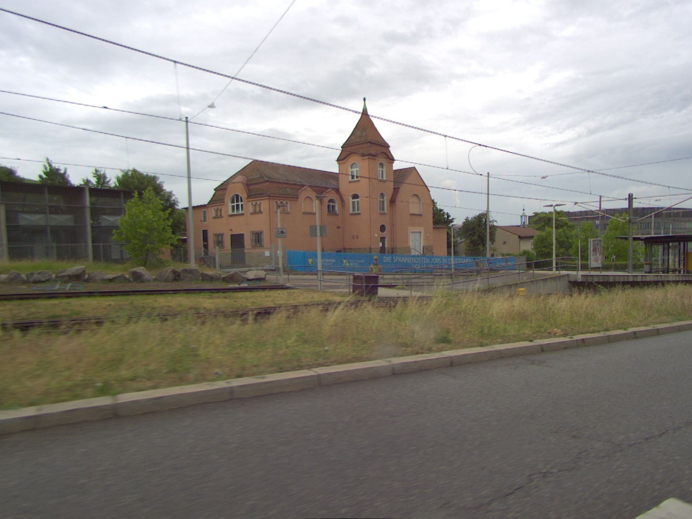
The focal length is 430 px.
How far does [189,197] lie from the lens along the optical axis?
111ft

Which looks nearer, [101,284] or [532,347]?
[532,347]

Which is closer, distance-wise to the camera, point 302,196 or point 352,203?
point 302,196

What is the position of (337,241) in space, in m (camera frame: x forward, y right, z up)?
(52.19, -0.94, 2.10)

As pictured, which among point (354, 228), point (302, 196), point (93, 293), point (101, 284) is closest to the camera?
point (93, 293)

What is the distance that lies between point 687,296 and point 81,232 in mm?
45923

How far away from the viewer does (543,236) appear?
2464 inches

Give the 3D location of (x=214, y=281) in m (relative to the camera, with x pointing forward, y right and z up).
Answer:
(21.24, -6.51, -1.07)

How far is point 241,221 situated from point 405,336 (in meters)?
41.4

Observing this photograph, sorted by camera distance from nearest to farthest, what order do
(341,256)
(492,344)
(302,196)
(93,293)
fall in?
(492,344) < (93,293) < (341,256) < (302,196)

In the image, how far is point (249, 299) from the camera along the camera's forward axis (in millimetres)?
14255

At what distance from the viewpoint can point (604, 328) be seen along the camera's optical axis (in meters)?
9.20

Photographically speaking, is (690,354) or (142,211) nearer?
(690,354)

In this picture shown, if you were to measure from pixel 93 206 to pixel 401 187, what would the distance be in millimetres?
35819

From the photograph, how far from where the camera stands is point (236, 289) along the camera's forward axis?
18.8 m

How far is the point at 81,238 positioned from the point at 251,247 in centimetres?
1593

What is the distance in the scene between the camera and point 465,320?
8.96m

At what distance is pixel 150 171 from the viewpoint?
52484 mm

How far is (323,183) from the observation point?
51.6 metres

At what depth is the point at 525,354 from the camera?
7115 mm

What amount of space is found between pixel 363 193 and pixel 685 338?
42638 mm

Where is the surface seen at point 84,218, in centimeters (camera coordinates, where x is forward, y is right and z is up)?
(4058, -2466, 373)

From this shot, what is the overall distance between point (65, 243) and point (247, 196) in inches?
742
